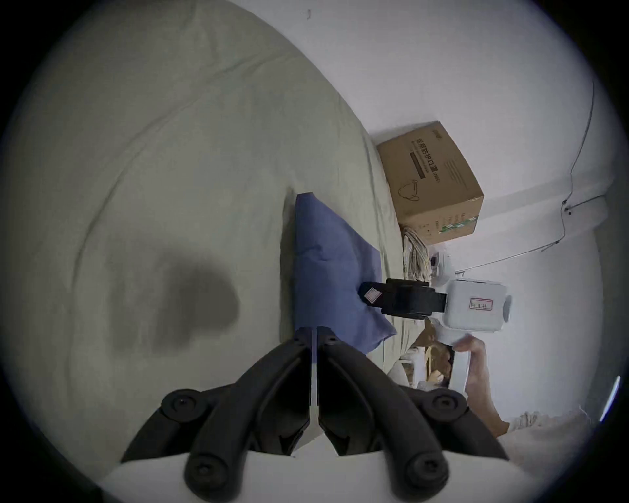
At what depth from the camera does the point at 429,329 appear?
1134mm

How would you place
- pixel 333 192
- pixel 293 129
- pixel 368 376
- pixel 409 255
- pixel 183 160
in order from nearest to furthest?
pixel 368 376, pixel 183 160, pixel 293 129, pixel 333 192, pixel 409 255

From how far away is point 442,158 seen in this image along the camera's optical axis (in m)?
0.794

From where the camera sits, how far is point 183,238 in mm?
109

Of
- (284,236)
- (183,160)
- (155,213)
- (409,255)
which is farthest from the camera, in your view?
(409,255)

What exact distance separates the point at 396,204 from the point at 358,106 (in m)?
0.600

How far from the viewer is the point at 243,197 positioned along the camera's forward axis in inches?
6.32

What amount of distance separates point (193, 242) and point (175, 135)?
0.097 meters

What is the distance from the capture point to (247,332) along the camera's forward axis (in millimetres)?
136

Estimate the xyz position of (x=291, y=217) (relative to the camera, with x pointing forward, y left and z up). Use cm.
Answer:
(21.1, 2.7, 4.0)

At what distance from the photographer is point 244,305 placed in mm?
140

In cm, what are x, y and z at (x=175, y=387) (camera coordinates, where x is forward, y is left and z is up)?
(7.8, 9.2, -8.9)

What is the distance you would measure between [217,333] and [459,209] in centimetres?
107.3

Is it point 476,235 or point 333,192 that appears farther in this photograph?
point 476,235

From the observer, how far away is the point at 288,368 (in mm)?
69

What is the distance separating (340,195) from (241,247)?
242 millimetres

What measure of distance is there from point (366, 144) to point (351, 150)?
1.187 feet

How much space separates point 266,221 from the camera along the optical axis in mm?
179

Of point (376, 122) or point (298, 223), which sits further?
point (376, 122)

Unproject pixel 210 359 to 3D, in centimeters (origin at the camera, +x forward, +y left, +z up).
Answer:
(10.5, 7.5, -7.7)

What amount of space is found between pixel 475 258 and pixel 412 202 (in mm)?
2584

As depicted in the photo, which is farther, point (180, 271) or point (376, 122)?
point (376, 122)

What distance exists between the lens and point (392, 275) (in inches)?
21.01
